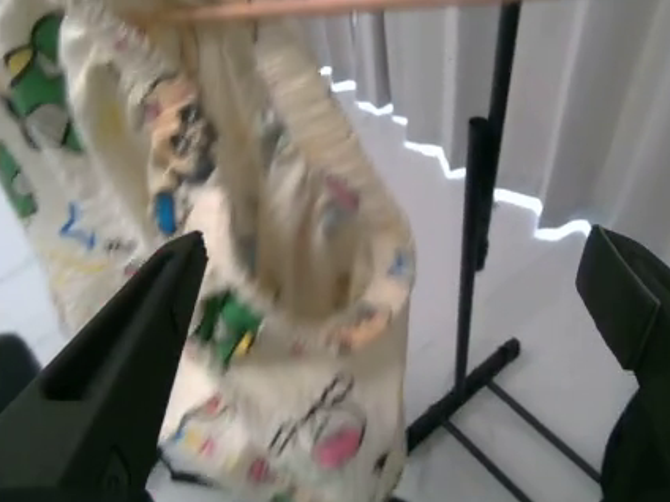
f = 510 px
What's the distance to the point at x=606, y=134 from the camera position (inches)? Number only. Answer: 45.3
Which one is closer to the lens, the point at x=596, y=74 or the point at x=361, y=46, in this image? Answer: point at x=596, y=74
Depth estimate for the point at x=419, y=212, please. Measure in inches. Number only. Answer: 61.2
distance from camera to the point at x=500, y=397 (inches)? Number only. Answer: 45.3
